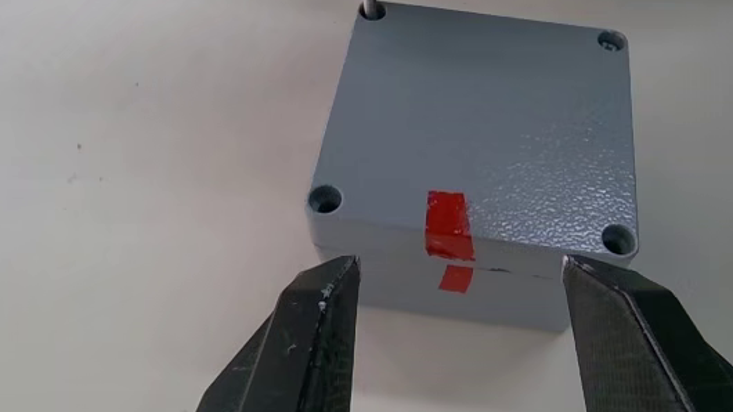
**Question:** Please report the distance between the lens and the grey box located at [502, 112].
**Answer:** It's about 13.6 centimetres away.

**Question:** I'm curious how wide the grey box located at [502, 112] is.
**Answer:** It measures about 7.4 centimetres.

